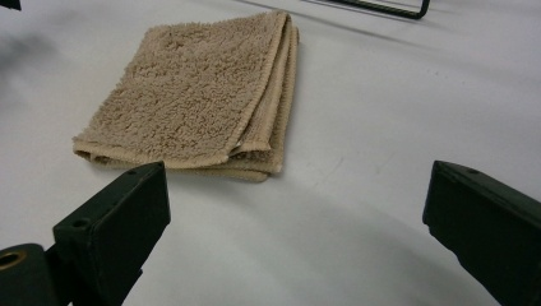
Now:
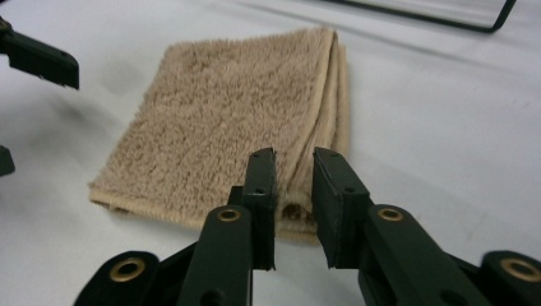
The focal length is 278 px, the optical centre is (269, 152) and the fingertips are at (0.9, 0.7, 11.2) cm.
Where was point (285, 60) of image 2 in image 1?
[245, 38]
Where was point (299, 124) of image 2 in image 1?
[252, 88]
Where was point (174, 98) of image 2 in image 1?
[150, 71]
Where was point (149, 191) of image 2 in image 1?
[124, 141]
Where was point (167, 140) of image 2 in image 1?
[142, 103]
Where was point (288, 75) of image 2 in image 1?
[247, 50]
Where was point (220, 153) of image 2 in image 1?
[185, 111]
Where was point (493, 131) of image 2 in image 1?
[409, 94]
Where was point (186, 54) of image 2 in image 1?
[164, 35]
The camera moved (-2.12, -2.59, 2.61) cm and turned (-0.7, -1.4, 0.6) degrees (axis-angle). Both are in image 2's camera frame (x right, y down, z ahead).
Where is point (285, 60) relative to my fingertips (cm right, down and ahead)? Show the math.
In image 1: (245, 38)
Lens distortion: small
Corrected for the turn = (245, 38) rotated by (0.7, 1.4, -0.6) degrees = (251, 34)
Disparity in x = 251 − 285 = -34 px
Pixels from centre = 251 − 269 = -18 px
Depth = (focal length × move right − pixels from centre × move ahead) ÷ disparity = (278 × (-2.12) − (-18) × 2.61) ÷ (-34) = (-589.36 − (-46.98)) ÷ (-34) = -542.38 ÷ (-34) = 16.0 cm
Right of the camera = (x − centre x) × depth ÷ focal length = (285 − 269) × 16.0 ÷ 278 = 0.9 cm
Down from the camera = (y − centre y) × depth ÷ focal length = (60 − 152) × 16.0 ÷ 278 = -5.3 cm
Offset = (right, down, depth) − fingertips = (0.9, -5.3, 16.0) − (0.9, 0.7, 11.2) = (0.0, -6.0, 4.8) cm
If I closed now, would that point be between the fingertips? no
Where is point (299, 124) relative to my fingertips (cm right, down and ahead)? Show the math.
In image 1: (252, 88)
Lens distortion: small
Corrected for the turn = (252, 88) rotated by (0.7, 1.4, -0.6) degrees = (258, 85)
Disparity in x = 258 − 299 = -41 px
Pixels from centre = 258 − 269 = -11 px
Depth = (focal length × move right − pixels from centre × move ahead) ÷ disparity = (278 × (-2.12) − (-11) × 2.61) ÷ (-41) = (-589.36 − (-28.71)) ÷ (-41) = -560.65 ÷ (-41) = 13.7 cm
Right of the camera = (x − centre x) × depth ÷ focal length = (299 − 269) × 13.7 ÷ 278 = 1.5 cm
Down from the camera = (y − centre y) × depth ÷ focal length = (124 − 152) × 13.7 ÷ 278 = -1.4 cm
Offset = (right, down, depth) − fingertips = (1.5, -1.4, 13.7) − (0.9, 0.7, 11.2) = (0.6, -2.1, 2.5) cm
If I closed now, would that point be between the fingertips? no
